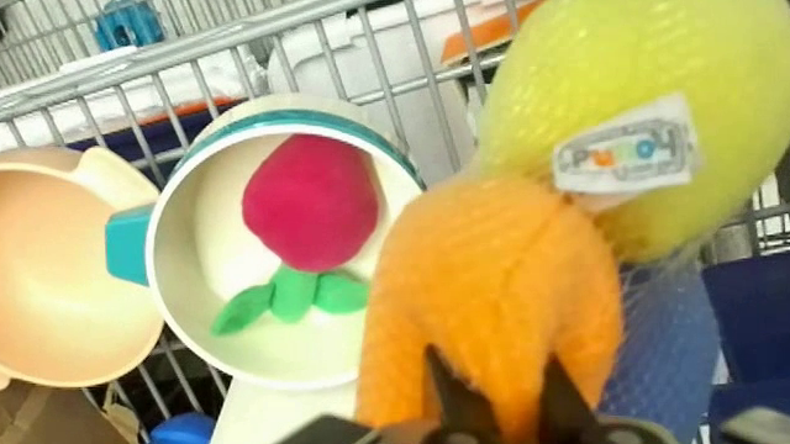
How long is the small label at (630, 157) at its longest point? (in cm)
2.6
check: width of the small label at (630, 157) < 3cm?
yes
